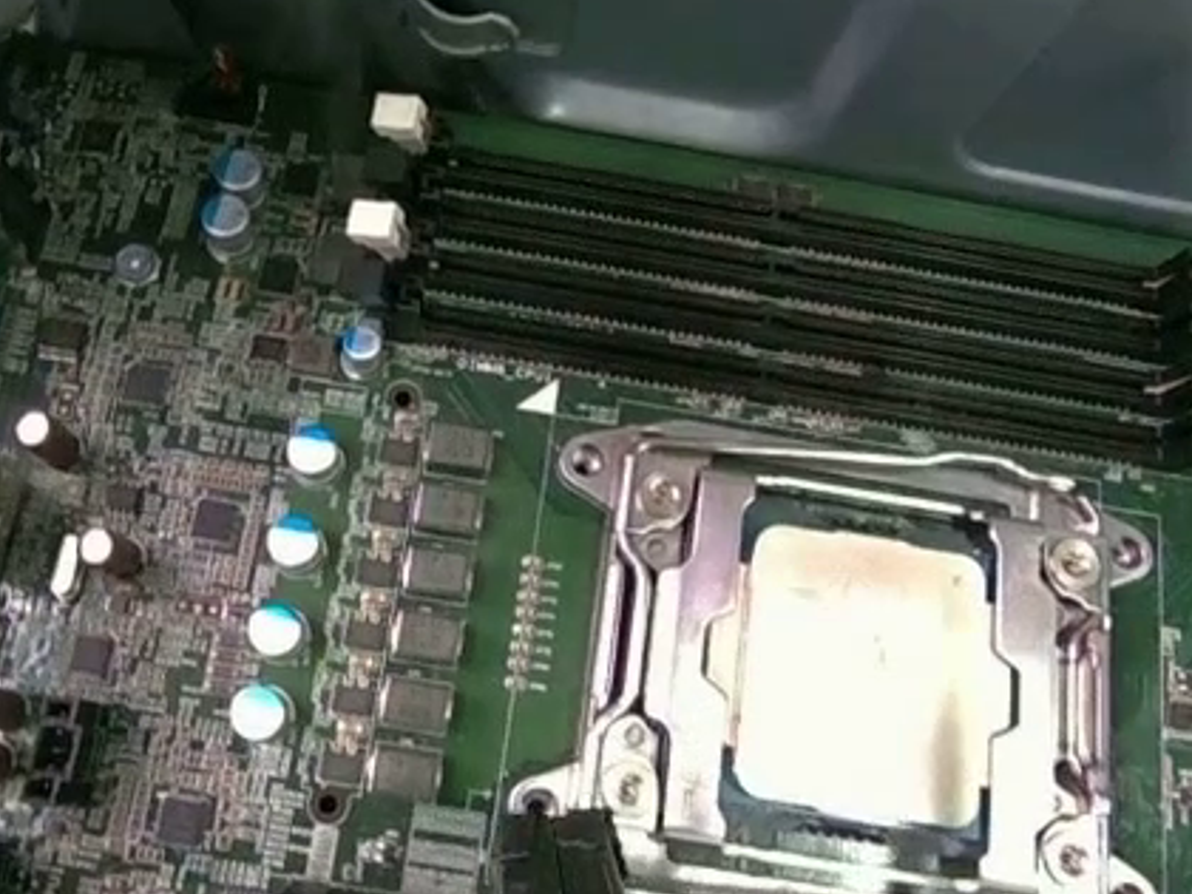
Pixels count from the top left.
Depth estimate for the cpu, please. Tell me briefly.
Looks like 17.7 centimetres.
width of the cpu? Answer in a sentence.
My estimate is 5.0 centimetres.
